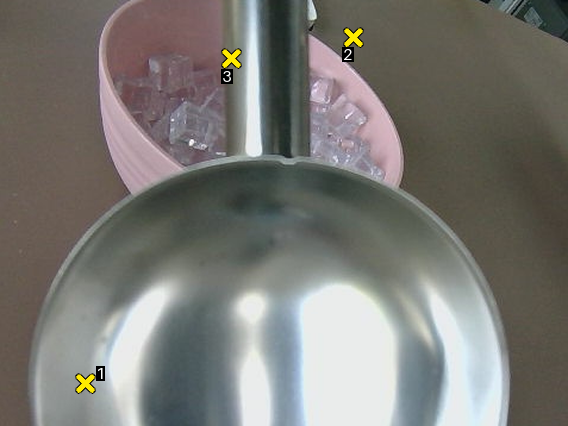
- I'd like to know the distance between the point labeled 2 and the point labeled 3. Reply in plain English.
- Around 60.9 centimeters, point to point.
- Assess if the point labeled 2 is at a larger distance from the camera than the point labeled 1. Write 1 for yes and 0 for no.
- 1
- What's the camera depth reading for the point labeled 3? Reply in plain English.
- The point labeled 3 sits about 9.9 centimeters away.
